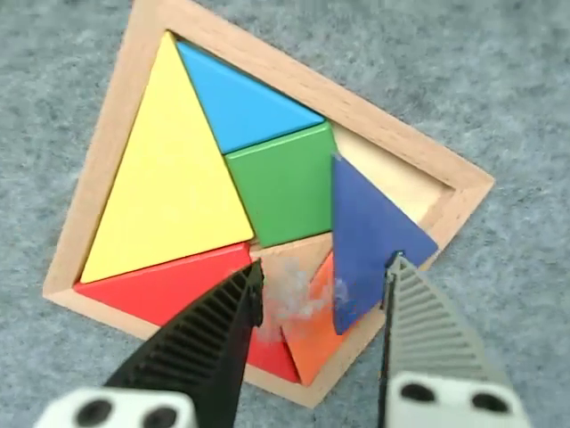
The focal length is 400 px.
distance camera to pixel [500, 301]	0.159 meters.
pixel [343, 126] observed depth	0.126 meters.
pixel [567, 272] depth from viewpoint	0.152 meters.
pixel [67, 80] z-depth	0.130 meters.
